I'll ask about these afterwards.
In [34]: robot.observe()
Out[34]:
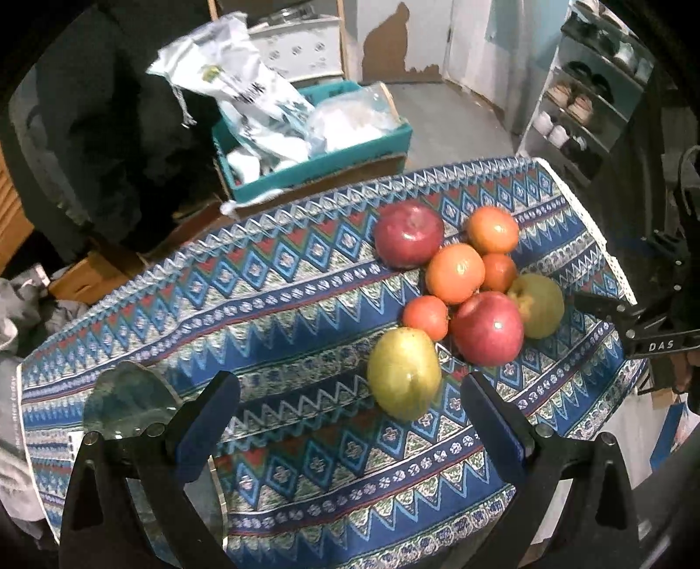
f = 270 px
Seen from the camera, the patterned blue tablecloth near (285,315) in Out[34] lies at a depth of twenty-six centimetres.
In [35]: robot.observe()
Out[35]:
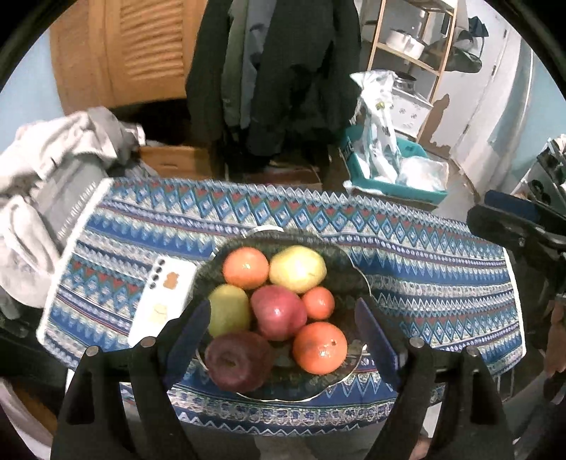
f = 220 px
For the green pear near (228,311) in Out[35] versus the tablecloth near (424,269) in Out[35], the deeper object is the tablecloth.
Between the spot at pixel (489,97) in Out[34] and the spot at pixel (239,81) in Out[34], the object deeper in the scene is the spot at pixel (489,97) in Out[34].
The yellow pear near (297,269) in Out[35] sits twenty-eight centimetres from the camera.
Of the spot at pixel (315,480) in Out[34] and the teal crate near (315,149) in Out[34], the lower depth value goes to the spot at pixel (315,480) in Out[34].
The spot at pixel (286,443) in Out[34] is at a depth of twenty centimetres.
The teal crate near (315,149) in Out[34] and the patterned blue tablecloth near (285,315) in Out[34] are thirty-three centimetres apart.
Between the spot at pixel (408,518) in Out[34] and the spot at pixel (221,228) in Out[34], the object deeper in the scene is the spot at pixel (221,228) in Out[34].
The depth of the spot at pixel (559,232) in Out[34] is thirty-one centimetres.
